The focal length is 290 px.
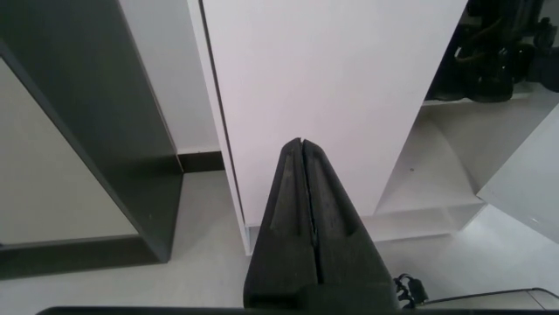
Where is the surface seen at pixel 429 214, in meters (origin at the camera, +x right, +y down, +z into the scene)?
(0.307, 0.106, 0.579)

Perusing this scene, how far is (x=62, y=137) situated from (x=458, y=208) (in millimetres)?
645

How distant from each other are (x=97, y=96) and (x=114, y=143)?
68 mm

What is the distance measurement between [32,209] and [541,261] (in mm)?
891

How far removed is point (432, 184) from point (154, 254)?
1.725 ft

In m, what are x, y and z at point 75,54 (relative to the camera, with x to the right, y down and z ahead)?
(-0.234, -0.124, 0.324)

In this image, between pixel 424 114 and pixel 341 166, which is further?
pixel 424 114

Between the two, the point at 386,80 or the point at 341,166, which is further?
the point at 341,166

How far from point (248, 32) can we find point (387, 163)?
253 millimetres

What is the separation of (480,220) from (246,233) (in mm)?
505

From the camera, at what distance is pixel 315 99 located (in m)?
0.305

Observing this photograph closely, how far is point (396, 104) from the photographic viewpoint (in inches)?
12.66

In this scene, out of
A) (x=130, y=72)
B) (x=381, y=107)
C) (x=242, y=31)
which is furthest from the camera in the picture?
(x=130, y=72)

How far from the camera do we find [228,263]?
56.1 cm

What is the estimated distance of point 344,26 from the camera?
253 millimetres

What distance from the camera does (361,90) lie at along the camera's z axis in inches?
11.93

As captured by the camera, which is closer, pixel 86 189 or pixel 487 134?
pixel 86 189

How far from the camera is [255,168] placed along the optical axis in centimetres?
37.6

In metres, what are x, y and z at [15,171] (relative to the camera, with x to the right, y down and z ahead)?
(-0.313, 0.011, 0.336)

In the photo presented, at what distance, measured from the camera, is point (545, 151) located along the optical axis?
396mm

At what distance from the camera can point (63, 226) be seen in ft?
1.404

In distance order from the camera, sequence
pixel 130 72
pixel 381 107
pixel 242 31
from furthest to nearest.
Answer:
pixel 130 72 > pixel 381 107 > pixel 242 31

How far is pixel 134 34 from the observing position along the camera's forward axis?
1.569 feet
